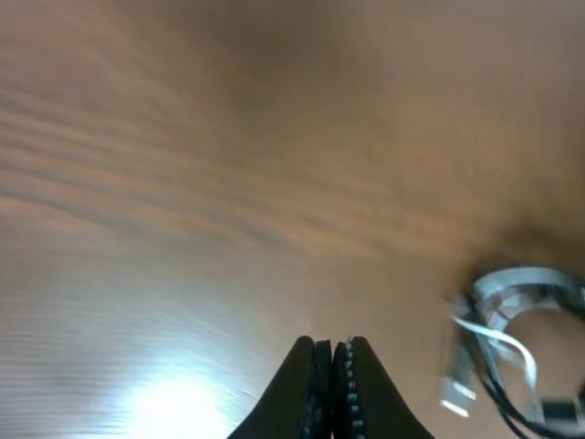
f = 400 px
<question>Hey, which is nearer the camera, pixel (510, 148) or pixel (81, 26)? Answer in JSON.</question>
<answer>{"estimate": "pixel (81, 26)"}</answer>
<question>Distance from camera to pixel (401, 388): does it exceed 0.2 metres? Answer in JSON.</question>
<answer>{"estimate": true}</answer>
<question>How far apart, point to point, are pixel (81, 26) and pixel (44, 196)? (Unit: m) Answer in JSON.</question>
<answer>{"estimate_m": 0.106}</answer>
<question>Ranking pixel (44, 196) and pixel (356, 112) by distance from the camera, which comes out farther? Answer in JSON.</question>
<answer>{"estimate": "pixel (356, 112)"}</answer>
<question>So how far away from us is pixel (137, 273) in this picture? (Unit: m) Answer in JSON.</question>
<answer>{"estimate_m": 0.263}</answer>
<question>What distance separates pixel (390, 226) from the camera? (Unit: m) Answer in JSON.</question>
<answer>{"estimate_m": 0.302}</answer>
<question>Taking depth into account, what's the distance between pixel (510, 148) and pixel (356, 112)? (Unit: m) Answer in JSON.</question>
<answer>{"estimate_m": 0.146}</answer>
